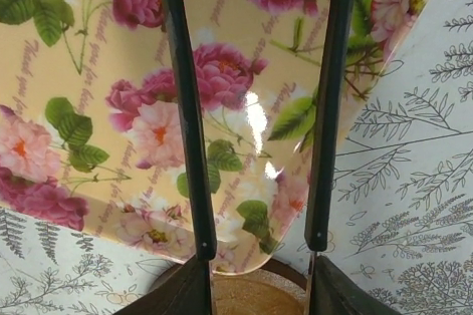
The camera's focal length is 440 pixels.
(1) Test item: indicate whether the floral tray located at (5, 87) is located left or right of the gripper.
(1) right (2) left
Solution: 2
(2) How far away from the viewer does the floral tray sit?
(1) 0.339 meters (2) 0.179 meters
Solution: 2
